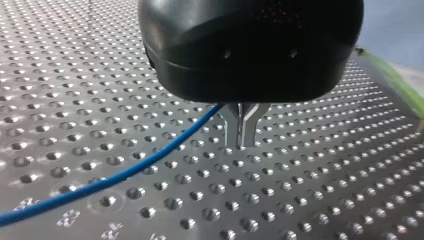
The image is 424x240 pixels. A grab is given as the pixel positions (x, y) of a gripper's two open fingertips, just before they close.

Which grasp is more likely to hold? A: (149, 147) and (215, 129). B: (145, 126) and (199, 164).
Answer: A

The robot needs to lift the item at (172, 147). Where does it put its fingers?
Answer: [[135, 138], [227, 132]]

